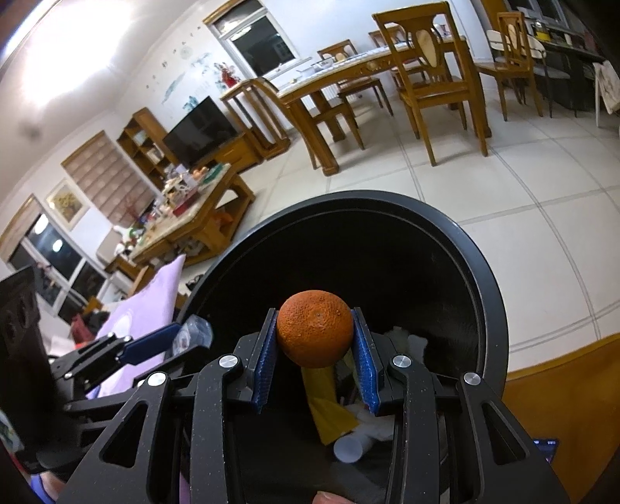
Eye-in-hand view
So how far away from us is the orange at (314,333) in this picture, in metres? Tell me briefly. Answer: The orange at (314,333) is at a depth of 0.094 metres.
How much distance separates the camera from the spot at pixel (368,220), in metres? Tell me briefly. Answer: From the lens, the spot at pixel (368,220) is about 0.194 metres away.
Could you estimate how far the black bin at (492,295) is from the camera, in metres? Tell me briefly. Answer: Relative to the camera, the black bin at (492,295) sits at a depth of 0.098 metres.
